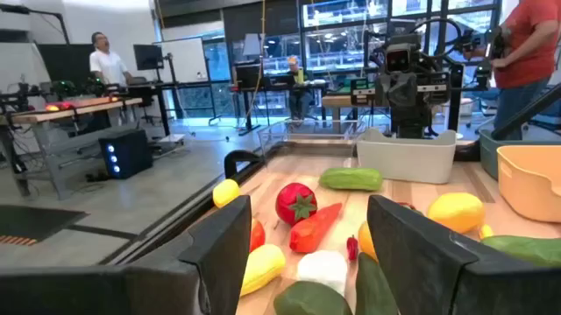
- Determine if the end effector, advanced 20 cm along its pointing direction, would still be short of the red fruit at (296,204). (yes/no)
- Yes.
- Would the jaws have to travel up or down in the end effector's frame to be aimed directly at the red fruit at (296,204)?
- Down.
